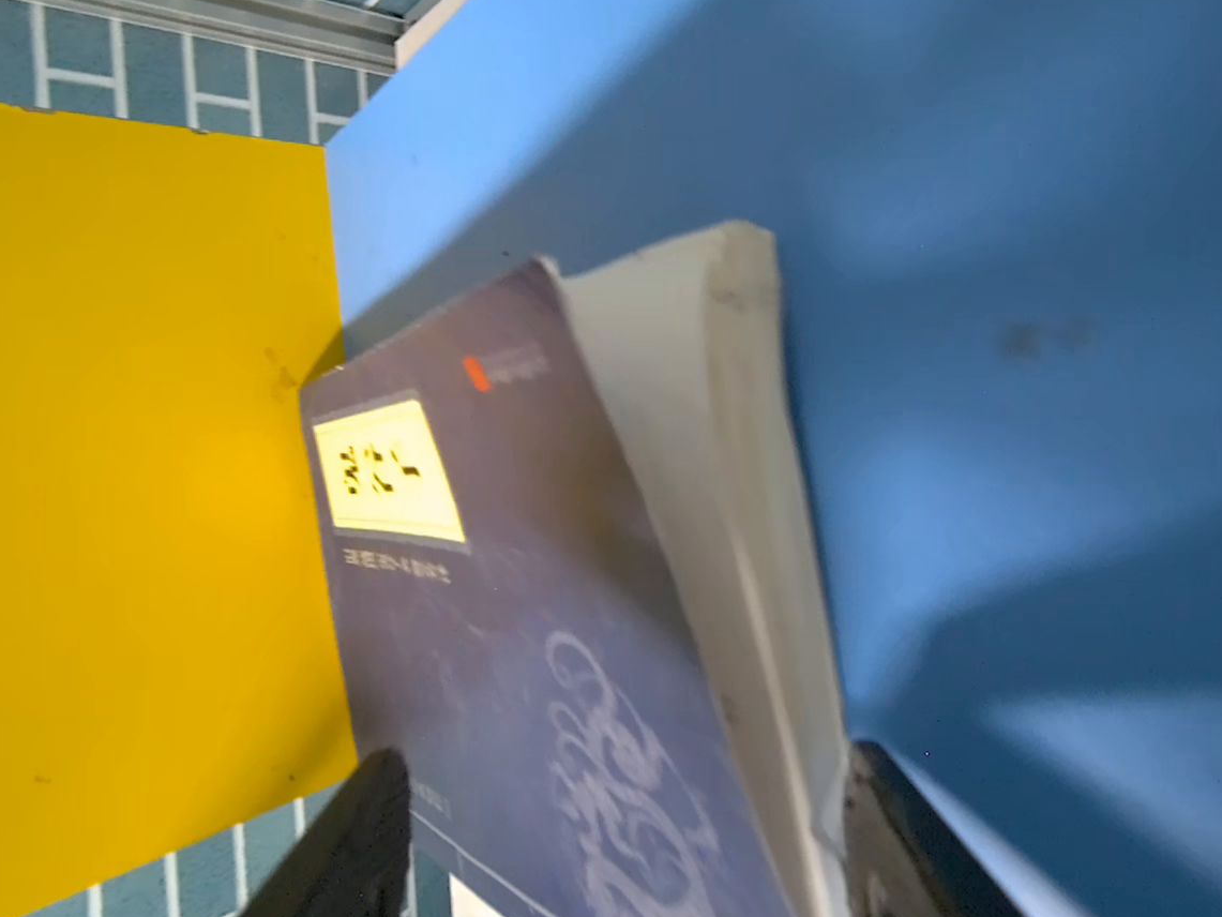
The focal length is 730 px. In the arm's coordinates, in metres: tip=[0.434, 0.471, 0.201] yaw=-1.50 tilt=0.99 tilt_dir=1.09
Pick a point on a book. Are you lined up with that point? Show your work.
Book: at (562, 501)
Where the gripper would land if lowered straight down: (695, 741)
Offset right in the picture: about -0.024 m
Offset up in the picture: about 0.030 m
Picture right, in the arm's axes = (cos(yaw), sin(yaw)) = (cos(-1.50), sin(-1.50)) = (0.071, -0.997)
Picture up, in the arm's axes = (-sin(yaw), cos(yaw)) = (0.997, 0.071)
Move = offset right * picture right + offset up * picture up = -0.024 * (0.071, -0.997) + 0.030 * (0.997, 0.071) = (0.028, 0.026) m
New position = tip + move = (0.434, 0.471) + (0.028, 0.026) = (0.462, 0.497) m
Distance to move = sqrt(0.028^2 + 0.026^2) = 0.038 m
Lined up (within 0.02 m)? 0.038 >= 0.02, so no
